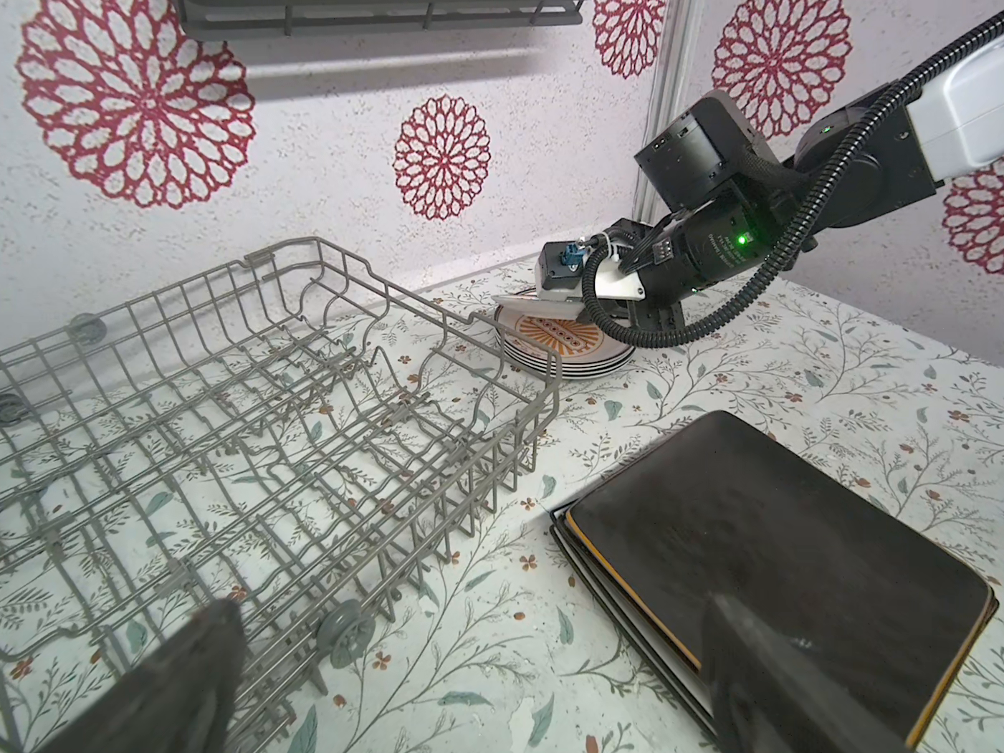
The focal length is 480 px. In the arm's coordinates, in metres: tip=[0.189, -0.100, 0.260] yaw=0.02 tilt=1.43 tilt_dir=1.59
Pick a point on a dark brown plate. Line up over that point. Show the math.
Dark brown plate: at (777, 542)
Spot straight below the gripper: below the picture
Error right in the picture ≈ 0.216 m
Error up in the picture ≈ 0.161 m
Picture right, in the arm's axes = (cos(yaw), sin(yaw)) = (cos(0.02), sin(0.02)) = (1.000, 0.020)
Picture up, in the arm's axes = (-sin(yaw), cos(yaw)) = (-0.020, 1.000)
Move = error right × picture right + error up × picture up = 0.216 × (1.000, 0.020) + 0.161 × (-0.020, 1.000) = (0.213, 0.165) m
Target = tip + move = (0.189, -0.100) + (0.213, 0.165) = (0.402, 0.065) m
Distance to move = √(0.213² + 0.165²) = 0.269 m
Lined up to begin with (within 0.02 m)? 0.269 ≥ 0.02, so no
